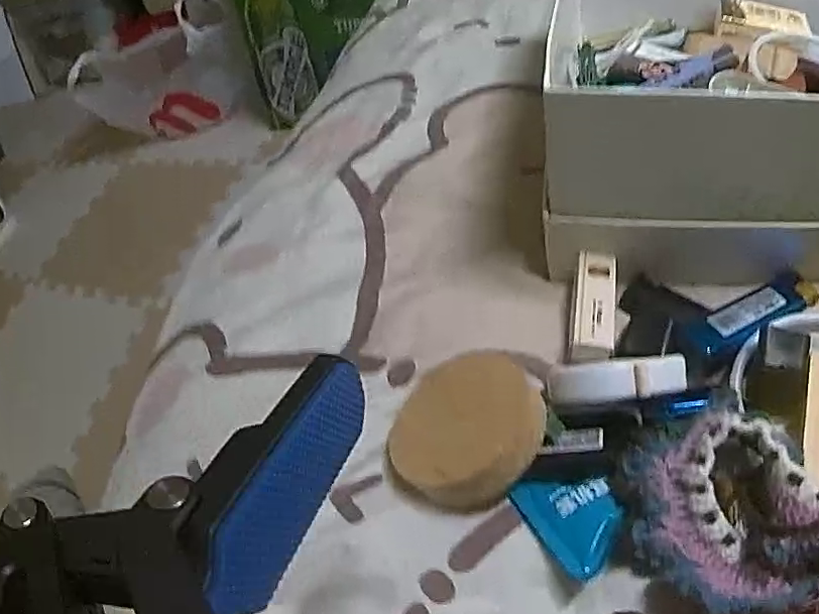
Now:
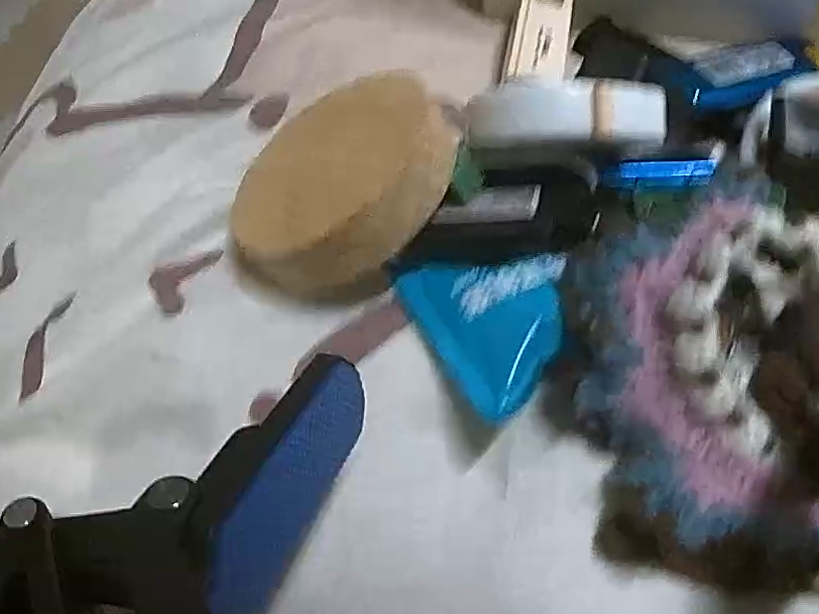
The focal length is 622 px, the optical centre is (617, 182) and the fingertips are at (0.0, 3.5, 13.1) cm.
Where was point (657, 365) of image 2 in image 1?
[678, 512]
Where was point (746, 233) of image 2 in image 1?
[719, 430]
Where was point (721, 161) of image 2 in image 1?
[715, 388]
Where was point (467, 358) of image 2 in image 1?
[562, 541]
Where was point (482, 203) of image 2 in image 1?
[565, 441]
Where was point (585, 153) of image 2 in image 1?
[632, 403]
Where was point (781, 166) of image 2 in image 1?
[760, 375]
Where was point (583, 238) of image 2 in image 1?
[625, 442]
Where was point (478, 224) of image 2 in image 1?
[564, 454]
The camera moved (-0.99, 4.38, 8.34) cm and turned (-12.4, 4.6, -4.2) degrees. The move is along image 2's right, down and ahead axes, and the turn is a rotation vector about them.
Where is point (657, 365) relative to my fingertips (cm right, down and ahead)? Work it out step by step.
Match in image 1: (678, 512)
Lens distortion: too large to triangulate
Depth by eye: about 13.4 cm
Right of the camera: about 0.9 cm
Down from the camera: about 4.1 cm
Offset = (right, down, depth) - fingertips = (0.9, 4.1, 13.4) - (0.0, 3.5, 13.1) = (0.9, 0.6, 0.3) cm
Between the fingers? yes
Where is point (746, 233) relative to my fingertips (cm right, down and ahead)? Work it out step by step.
Match in image 1: (719, 430)
Lens distortion: too large to triangulate
Depth by eye: about 14.4 cm
Right of the camera = (x - centre x) * depth / focal length = (746 - 617) * 14.4 / 622 = 3.0 cm
Down from the camera = (y - centre y) * depth / focal length = (233 - 182) * 14.4 / 622 = 1.2 cm
Offset = (right, down, depth) - fingertips = (3.0, 1.2, 14.4) - (0.0, 3.5, 13.1) = (3.0, -2.3, 1.3) cm
Between the fingers? no
